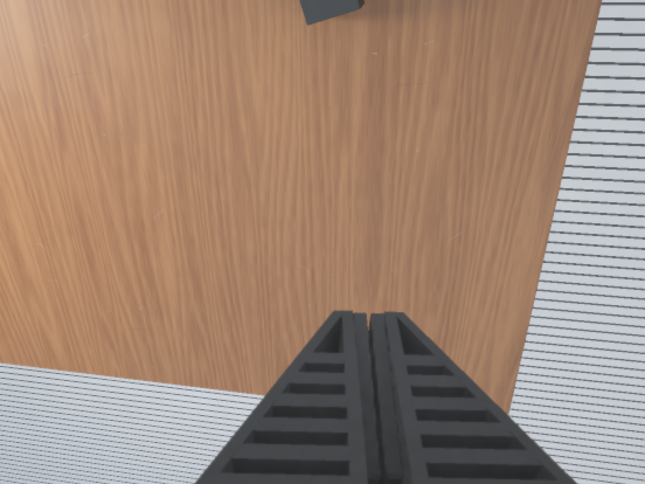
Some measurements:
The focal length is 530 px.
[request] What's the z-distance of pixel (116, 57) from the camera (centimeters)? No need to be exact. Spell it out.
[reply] Thirty-nine centimetres
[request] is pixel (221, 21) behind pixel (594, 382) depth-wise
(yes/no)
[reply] No
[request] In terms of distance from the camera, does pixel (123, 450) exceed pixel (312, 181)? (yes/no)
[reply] Yes
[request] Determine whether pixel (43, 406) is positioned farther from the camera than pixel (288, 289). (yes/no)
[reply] Yes
